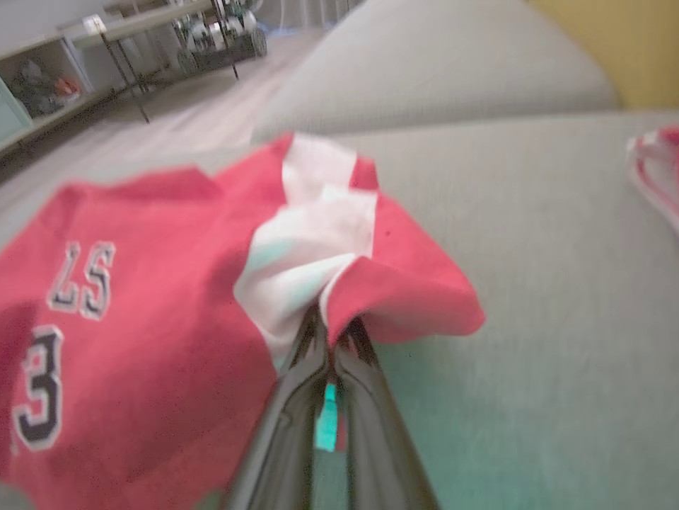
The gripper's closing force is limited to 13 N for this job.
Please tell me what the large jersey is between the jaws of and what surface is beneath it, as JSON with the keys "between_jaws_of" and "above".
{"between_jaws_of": "gripper", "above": "grey padded surface"}

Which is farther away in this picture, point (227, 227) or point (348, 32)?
point (348, 32)

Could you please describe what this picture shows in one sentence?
A gripper is pinching a red and white jersey with dark lettering above a grey padded surface, with a table and shelving in the blurry background.

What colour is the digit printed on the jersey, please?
Black with a white outline

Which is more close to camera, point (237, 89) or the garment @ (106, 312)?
the garment @ (106, 312)

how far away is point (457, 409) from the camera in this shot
136 mm

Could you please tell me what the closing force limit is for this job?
The closing force limit is 13 N.

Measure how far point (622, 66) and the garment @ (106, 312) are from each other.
683 mm

